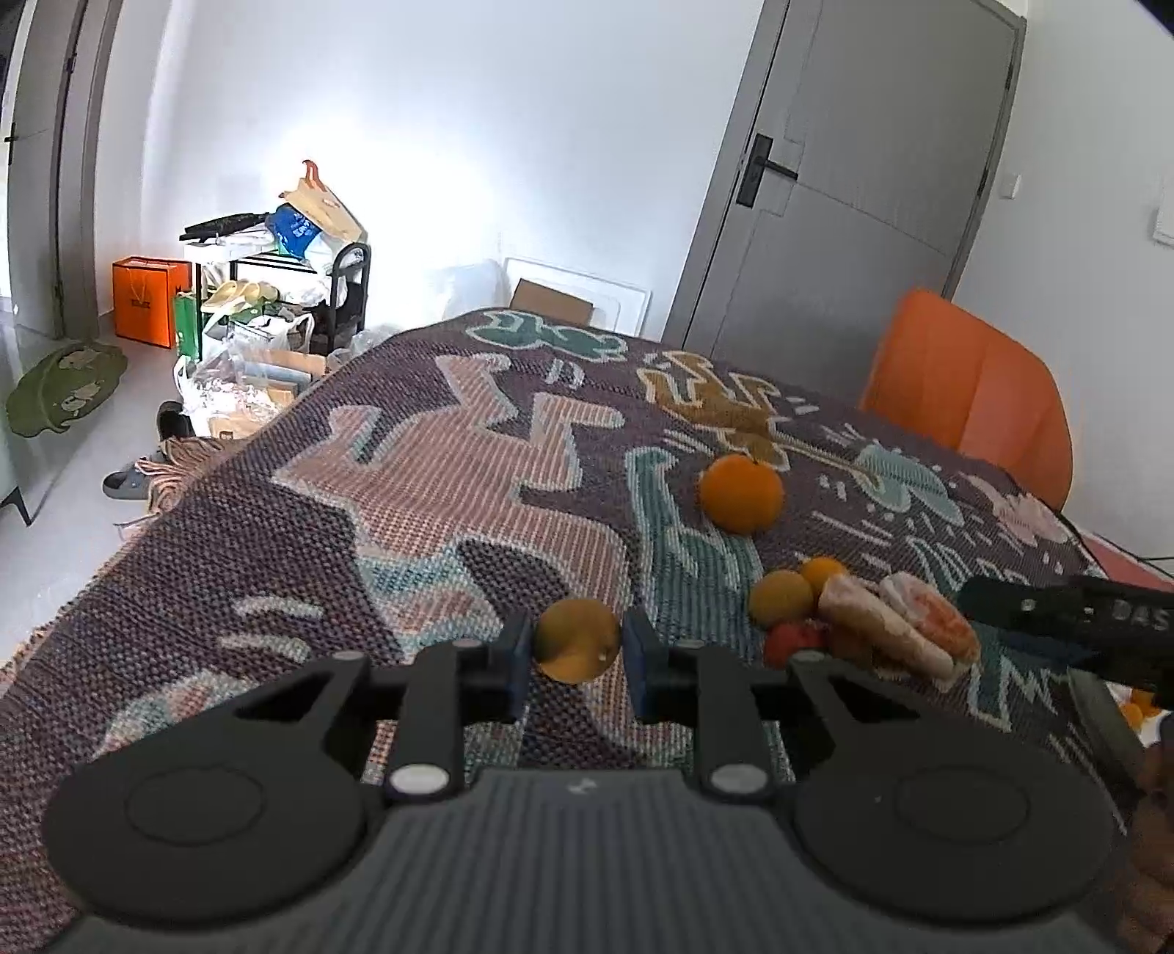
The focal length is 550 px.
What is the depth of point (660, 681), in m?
0.098
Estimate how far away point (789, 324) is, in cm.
158.6
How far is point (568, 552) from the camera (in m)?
0.223
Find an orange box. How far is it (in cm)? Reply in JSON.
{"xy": [144, 282], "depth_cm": 152.9}
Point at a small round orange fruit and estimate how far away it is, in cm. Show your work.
Pixel: (739, 492)
Edge pixels: (726, 530), (755, 460)
Span in pixels = √((755 − 726)² + (530 − 460)²) = 76 px
True span ≈ 3.8 cm
Depth = focal length × true span / span in pixels = 550 × 3.8 / 76 = 27.5 cm
